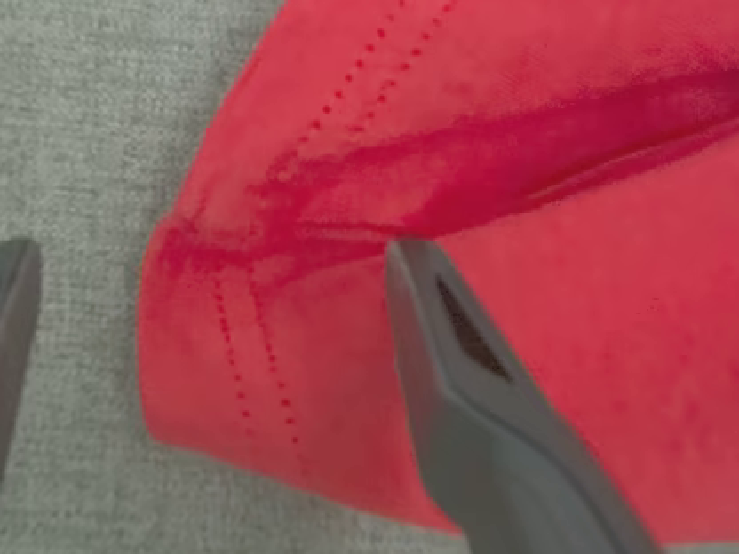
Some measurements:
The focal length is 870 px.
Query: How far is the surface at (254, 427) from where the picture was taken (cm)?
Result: around 10.8 cm
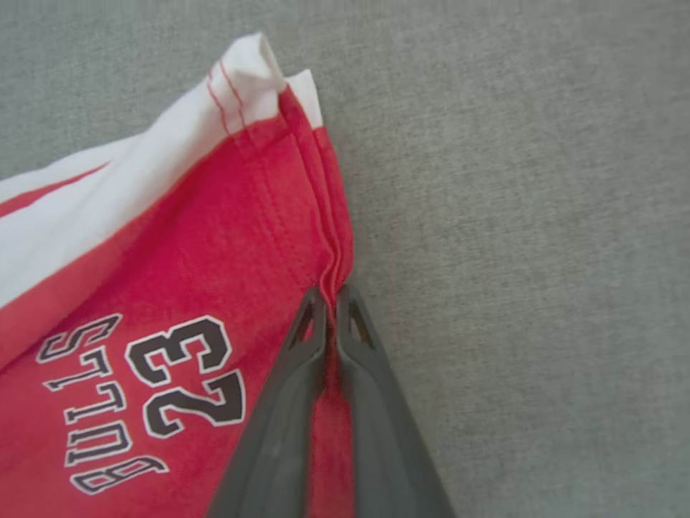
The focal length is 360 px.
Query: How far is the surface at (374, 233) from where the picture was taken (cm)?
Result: around 10.9 cm
